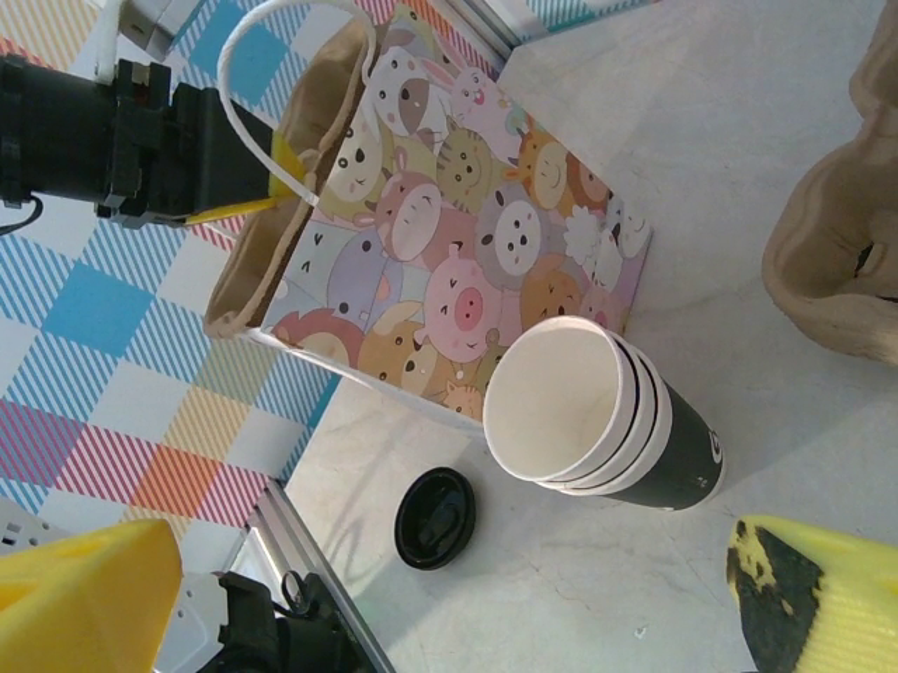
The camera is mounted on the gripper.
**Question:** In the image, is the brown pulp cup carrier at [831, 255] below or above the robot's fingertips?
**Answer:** Above

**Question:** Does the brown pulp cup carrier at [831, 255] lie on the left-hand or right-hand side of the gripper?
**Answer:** Right

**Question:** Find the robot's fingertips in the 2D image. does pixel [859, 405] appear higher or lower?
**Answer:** Higher

